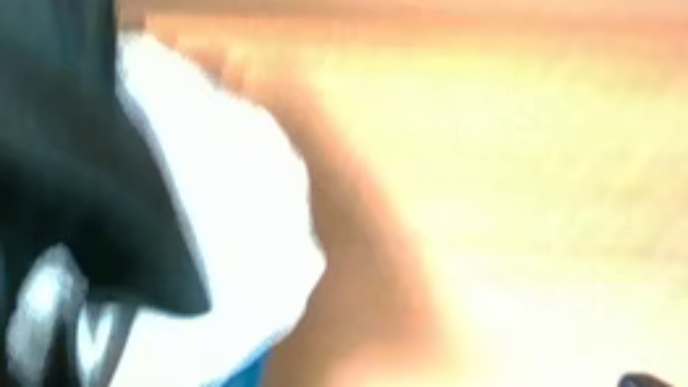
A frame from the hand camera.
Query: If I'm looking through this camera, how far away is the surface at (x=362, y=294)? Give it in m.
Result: 0.358 m
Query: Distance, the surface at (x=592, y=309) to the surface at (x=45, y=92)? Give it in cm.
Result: 22.4 cm
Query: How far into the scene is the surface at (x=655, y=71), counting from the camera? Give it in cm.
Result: 38.0 cm
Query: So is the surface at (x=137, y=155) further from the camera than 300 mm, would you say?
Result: no
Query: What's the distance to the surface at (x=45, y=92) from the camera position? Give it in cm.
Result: 23.7 cm
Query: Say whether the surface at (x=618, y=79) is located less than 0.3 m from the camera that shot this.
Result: no
